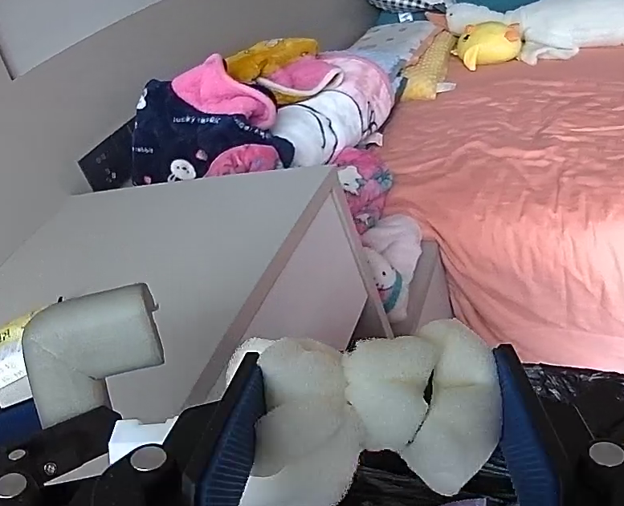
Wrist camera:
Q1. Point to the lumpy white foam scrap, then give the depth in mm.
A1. (x=377, y=420), 108mm

